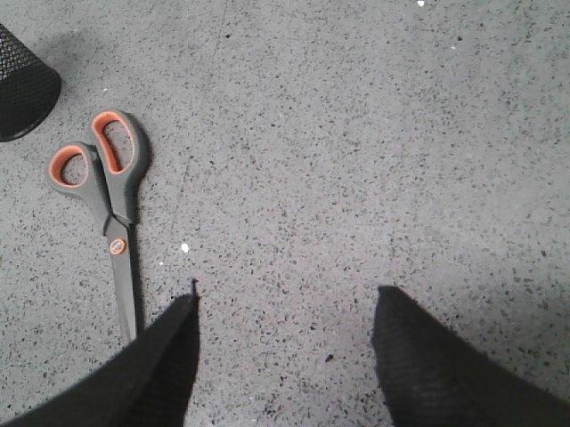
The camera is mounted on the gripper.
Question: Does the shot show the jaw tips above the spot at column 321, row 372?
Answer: yes

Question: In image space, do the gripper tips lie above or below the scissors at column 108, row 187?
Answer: below

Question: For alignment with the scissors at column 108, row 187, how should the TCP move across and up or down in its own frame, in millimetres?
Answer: left by 123 mm, down by 25 mm

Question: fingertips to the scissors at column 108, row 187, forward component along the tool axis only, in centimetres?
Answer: 19.3 cm

